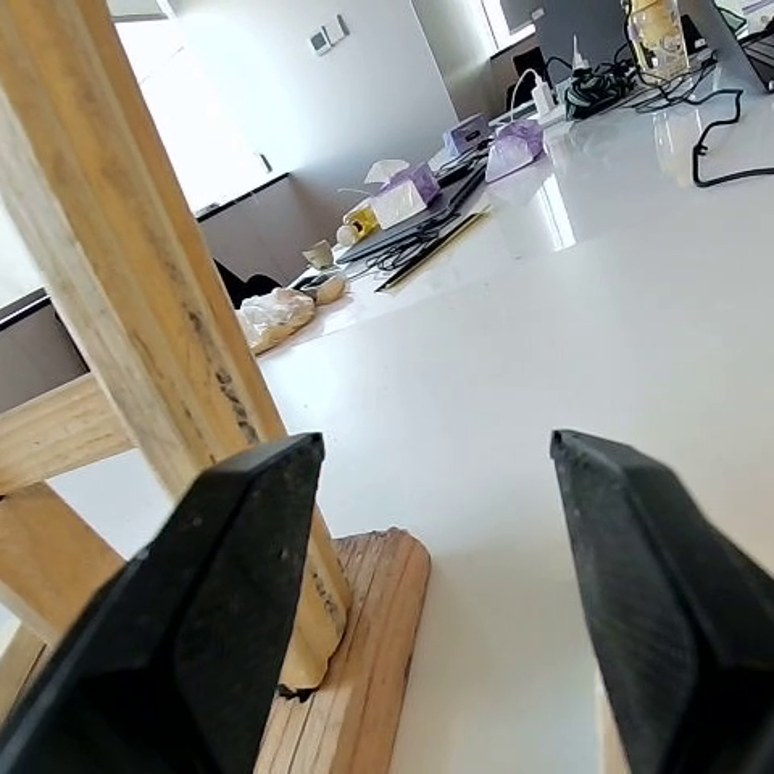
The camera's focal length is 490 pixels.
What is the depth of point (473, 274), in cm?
51.6
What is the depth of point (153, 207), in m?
0.12
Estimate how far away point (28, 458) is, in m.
0.16
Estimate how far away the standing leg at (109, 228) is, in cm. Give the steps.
Physical size ≈ 3.5 cm
Edges: (35, 260), (182, 198)
Size in pixels = √((182 - 35)² + (260 - 198)²) = 160 px
Depth = focal length × physical size / size in pixels = 490 × 3.5 / 160 = 10.7 cm
